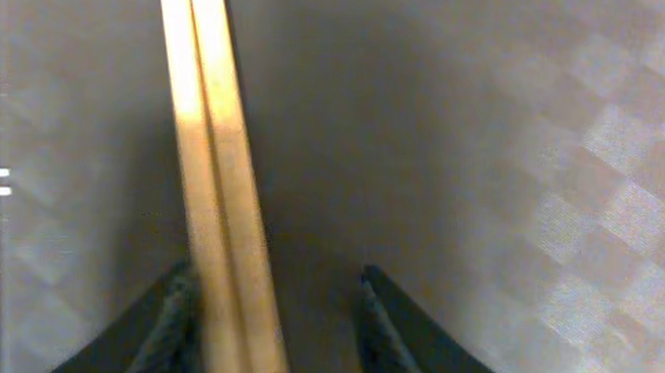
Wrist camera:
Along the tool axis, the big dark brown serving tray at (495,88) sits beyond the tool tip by 1.1 inches.
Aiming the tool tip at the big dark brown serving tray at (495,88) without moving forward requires 2.0 inches right and 1.4 inches up.
